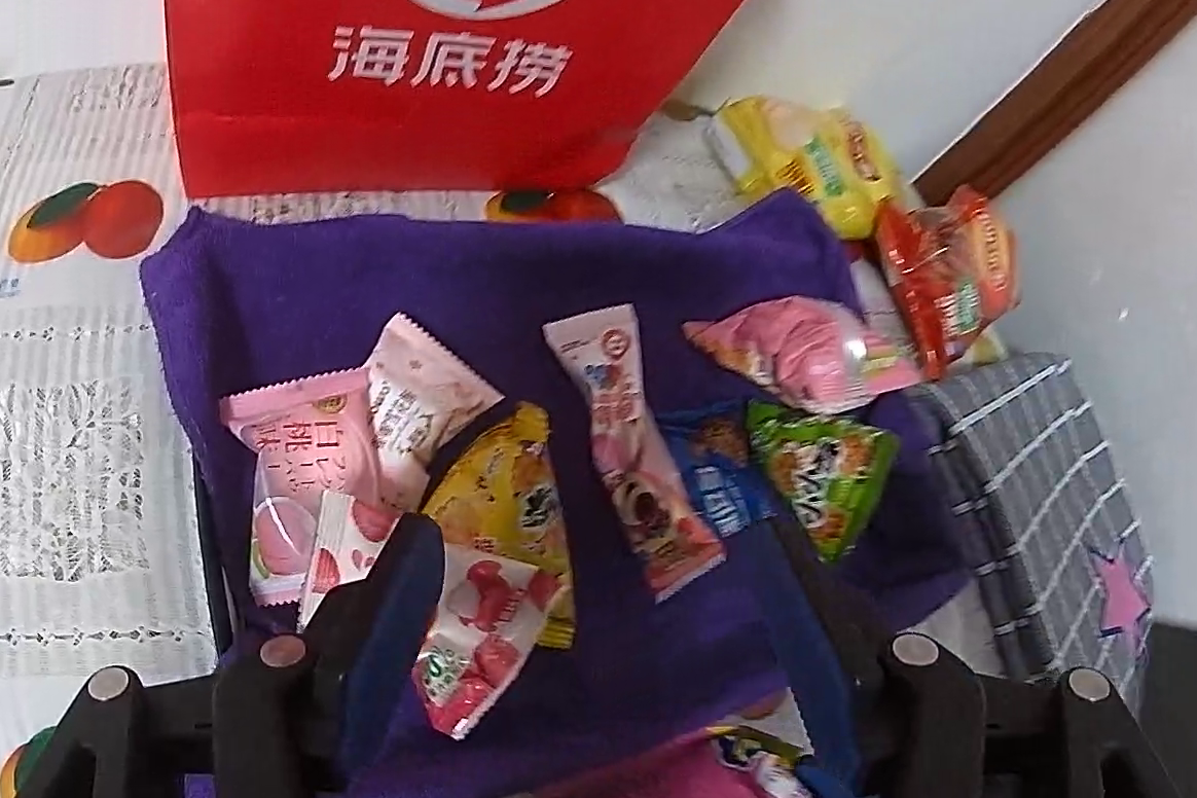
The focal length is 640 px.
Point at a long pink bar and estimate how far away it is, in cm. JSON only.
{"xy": [630, 454], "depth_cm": 24.9}
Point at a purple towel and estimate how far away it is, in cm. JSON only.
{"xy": [363, 289], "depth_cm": 24.0}
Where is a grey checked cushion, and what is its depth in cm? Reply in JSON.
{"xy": [1042, 474], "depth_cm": 38.6}
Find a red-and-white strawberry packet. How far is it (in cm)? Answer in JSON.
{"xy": [476, 628], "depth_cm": 18.3}
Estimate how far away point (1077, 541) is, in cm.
37.4
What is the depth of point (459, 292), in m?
0.263
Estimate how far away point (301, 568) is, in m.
0.177
